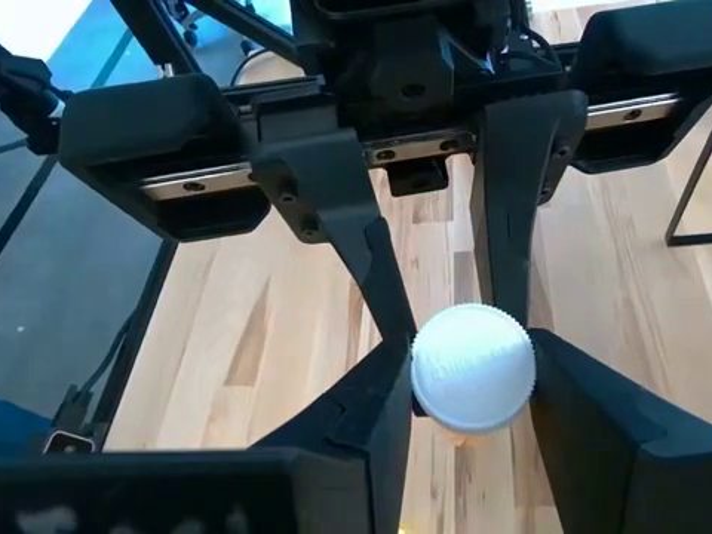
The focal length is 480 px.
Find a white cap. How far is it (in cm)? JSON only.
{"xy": [472, 347], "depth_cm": 9.8}
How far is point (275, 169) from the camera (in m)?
0.14
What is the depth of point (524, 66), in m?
0.14
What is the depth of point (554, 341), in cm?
9.8
